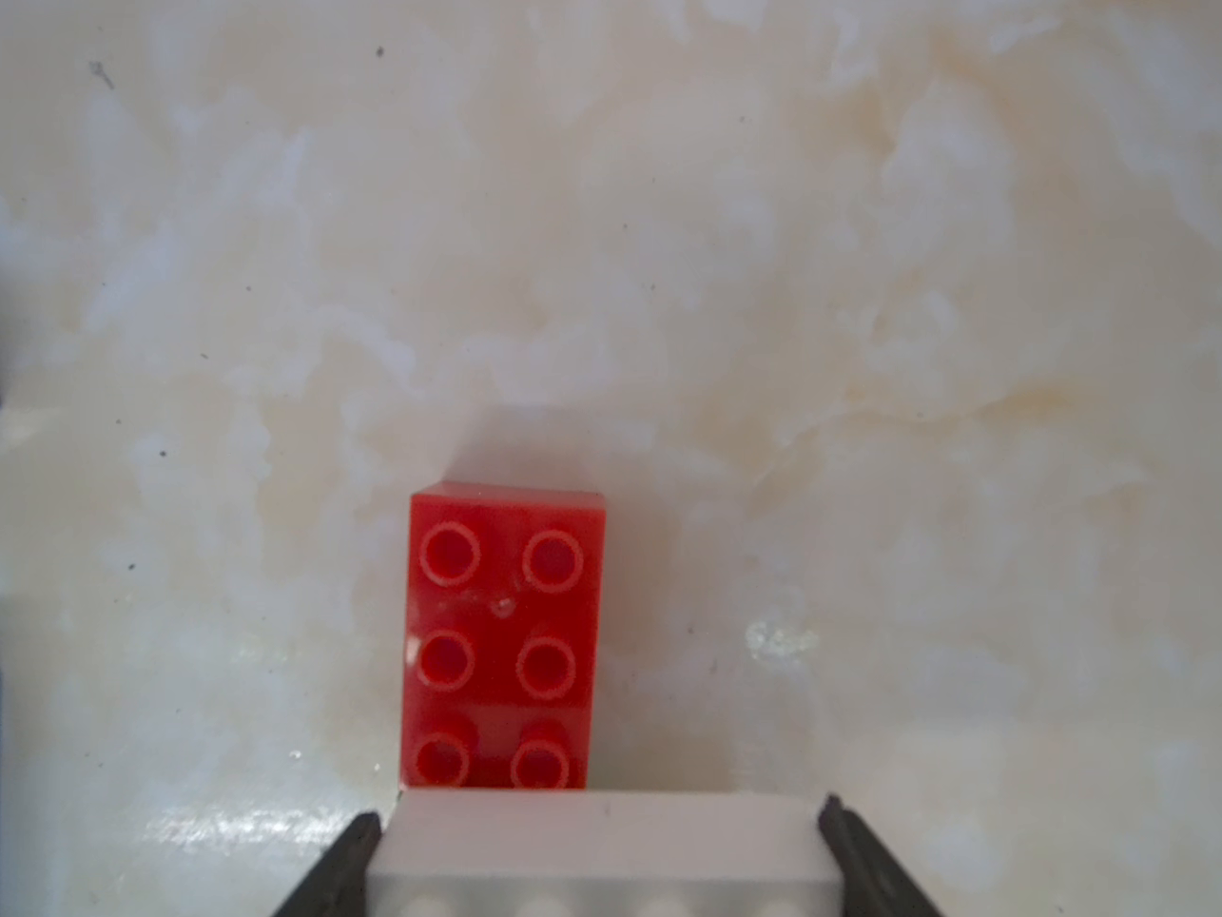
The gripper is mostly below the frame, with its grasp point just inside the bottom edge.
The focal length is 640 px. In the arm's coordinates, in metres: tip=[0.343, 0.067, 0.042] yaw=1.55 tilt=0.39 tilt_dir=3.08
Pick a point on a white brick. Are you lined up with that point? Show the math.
White brick: pixel (602, 896)
Where the gripper would land: (606, 864)
Gap right in the image ≈ -0.001 m
Gap up in the image ≈ 0.010 m (measured parallel to the ground, though from here the point appears below the landing spot)
Image right, in the arm's axes = (cos(yaw), sin(yaw)) = (cos(1.55), sin(1.55)) = (0.021, 1.000)
Image up, in the arm's axes = (-sin(yaw), cos(yaw)) = (-1.000, 0.021)
Move = gap right · image right + gap up · image up = -0.001 · (0.021, 1.000) + 0.010 · (-1.000, 0.021) = (-0.010, -0.001) m
Target = tip + move = (0.343, 0.067) + (-0.010, -0.001) = (0.333, 0.066) m
Distance to move = √((-0.010)² + (-0.001)²) = 0.010 m
Lined up (within 0.02 m)? 0.010 < 0.02, so yes
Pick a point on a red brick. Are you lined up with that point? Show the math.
Red brick: pixel (504, 637)
Where the gripper would land: (606, 864)
Gap right in the image ≈ -0.017 m
Gap up in the image ≈ 0.030 m
Image right, in the arm's axes = (cos(yaw), sin(yaw)) = (cos(1.55), sin(1.55)) = (0.021, 1.000)
Image up, in the arm's axes = (-sin(yaw), cos(yaw)) = (-1.000, 0.021)
Move = gap right · image right + gap up · image up = -0.017 · (0.021, 1.000) + 0.030 · (-1.000, 0.021) = (-0.030, -0.016) m
Target = tip + move = (0.343, 0.067) + (-0.030, -0.016) = (0.313, 0.051) m
Distance to move = √((-0.030)² + (-0.016)²) = 0.034 m
Lined up (within 0.02 m)? 0.034 ≥ 0.02, so no
